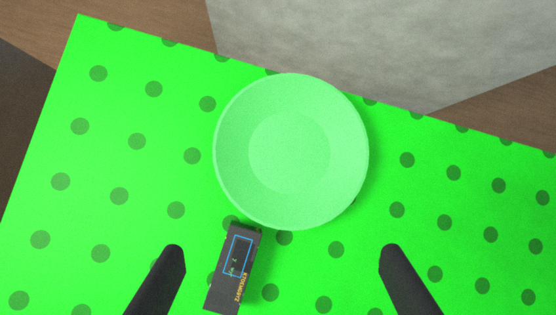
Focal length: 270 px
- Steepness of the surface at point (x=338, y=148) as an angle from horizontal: 26 deg
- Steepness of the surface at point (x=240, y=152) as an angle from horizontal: 26 deg
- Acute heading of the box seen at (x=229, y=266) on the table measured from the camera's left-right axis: 72 deg
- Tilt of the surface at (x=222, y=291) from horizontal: 0 deg
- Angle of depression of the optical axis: 82 deg
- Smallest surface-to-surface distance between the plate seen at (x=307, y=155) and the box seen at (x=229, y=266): 7 mm
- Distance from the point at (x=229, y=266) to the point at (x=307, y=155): 137 mm
